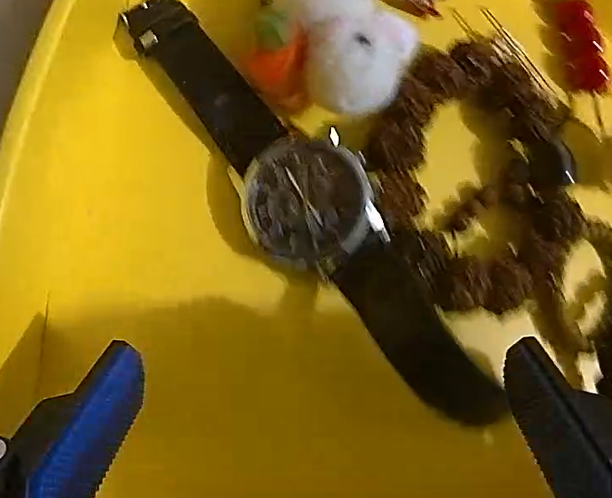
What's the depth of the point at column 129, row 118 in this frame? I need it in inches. approx. 6.0 inches
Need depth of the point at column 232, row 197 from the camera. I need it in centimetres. approx. 15.7 centimetres
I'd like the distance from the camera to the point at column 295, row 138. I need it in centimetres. approx. 14.9 centimetres
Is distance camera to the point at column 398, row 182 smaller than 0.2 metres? yes
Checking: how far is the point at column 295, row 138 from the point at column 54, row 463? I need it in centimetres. approx. 10.9 centimetres
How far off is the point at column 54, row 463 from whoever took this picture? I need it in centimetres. approx. 7.2 centimetres
